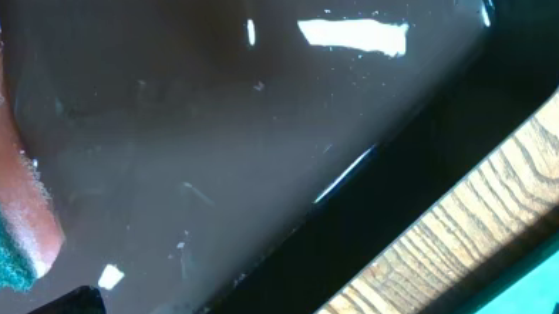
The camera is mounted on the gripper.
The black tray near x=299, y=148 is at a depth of 17.3 cm.
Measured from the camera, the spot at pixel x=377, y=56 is 16.3 cm away.
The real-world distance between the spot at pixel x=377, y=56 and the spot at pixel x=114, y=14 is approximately 8.6 cm.
